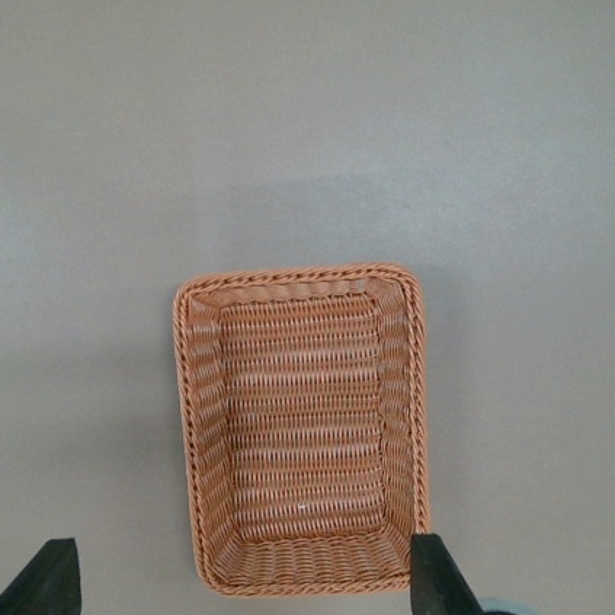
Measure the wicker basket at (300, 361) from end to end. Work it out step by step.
Real size ≈ 32.9 cm
Edge pixels: (295, 270), (314, 592)
Size in pixels = √((314 - 295)² + (592 - 270)²) = 323 px
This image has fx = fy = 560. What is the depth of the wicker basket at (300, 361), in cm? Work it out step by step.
Depth = focal length · real size / size in pixels = 560 · 32.9 / 323 = 57.0 cm
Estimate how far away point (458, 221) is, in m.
0.58
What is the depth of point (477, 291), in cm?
58.5
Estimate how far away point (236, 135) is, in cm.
57.4
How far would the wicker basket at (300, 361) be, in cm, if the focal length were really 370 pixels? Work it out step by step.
Depth = focal length · real size / size in pixels = 370 · 32.9 / 323 = 37.7 cm
